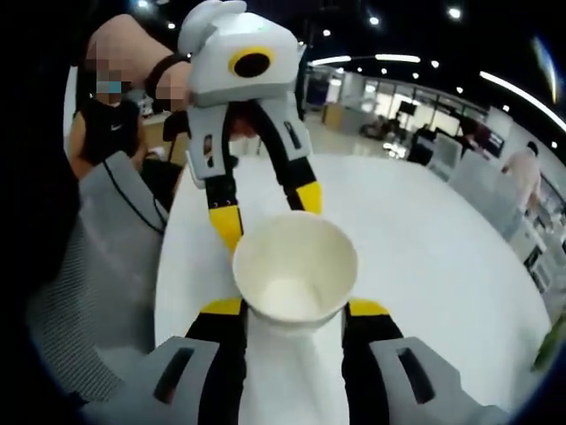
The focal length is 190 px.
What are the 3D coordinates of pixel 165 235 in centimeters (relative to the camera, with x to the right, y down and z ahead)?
(-22.5, 3.7, 27.7)

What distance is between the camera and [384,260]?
30.2cm

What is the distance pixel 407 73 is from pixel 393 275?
5.834 metres

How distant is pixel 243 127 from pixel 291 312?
6.23 inches

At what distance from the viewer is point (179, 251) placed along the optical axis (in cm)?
25.9

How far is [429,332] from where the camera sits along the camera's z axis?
0.186m

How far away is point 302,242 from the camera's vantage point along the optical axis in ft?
0.448

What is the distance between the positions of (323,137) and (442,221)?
12.652 ft

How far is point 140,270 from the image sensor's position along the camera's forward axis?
0.208 metres

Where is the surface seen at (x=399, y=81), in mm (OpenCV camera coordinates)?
(2911, -3669, 3517)

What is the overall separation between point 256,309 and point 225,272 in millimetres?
183

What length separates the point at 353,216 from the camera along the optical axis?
0.396 meters

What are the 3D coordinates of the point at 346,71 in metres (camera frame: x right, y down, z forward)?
(1.512, -4.067, 3.992)

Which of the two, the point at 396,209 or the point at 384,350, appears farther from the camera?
the point at 396,209

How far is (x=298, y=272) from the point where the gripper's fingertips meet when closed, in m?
0.019

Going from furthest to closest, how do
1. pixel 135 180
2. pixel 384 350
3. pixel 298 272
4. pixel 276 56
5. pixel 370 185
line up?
pixel 370 185 > pixel 135 180 > pixel 298 272 > pixel 276 56 > pixel 384 350

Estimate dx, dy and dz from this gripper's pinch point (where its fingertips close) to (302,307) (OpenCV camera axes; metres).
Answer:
(-0.005, 0.011, -0.003)

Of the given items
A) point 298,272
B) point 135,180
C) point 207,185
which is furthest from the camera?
point 135,180

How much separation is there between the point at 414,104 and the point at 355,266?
4845mm

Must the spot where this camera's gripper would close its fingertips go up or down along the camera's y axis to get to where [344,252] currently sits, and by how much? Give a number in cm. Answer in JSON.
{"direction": "up", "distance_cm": 3.1}

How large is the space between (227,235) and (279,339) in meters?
0.145

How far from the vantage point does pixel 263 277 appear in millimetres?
130

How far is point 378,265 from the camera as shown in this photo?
0.962 feet

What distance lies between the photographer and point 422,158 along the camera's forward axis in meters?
3.146

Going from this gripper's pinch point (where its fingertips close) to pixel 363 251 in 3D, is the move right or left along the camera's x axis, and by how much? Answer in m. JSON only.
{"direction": "right", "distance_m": 0.116}

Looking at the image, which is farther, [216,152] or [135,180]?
[135,180]

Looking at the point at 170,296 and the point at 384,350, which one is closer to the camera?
the point at 384,350
